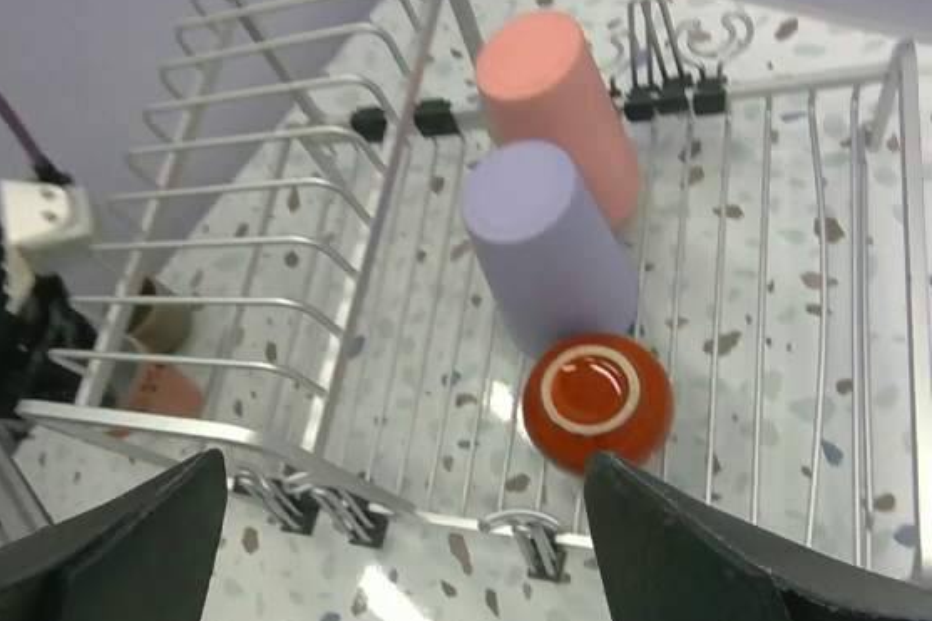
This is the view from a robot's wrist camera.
Would an arrow drawn from the gripper pointing toward the orange-red cup aim to the left or right?
Answer:
Right.
If y coordinates were measured upward from the bottom edge of the photo, which of the pink tumbler at x=556, y=102 or the orange-red cup would have the larger y?
Answer:
The pink tumbler.
If the gripper visits the lavender tumbler at x=547, y=245 and then comes home, is the outward part of the trip rightward as seen from the wrist camera?
Answer:
Yes.
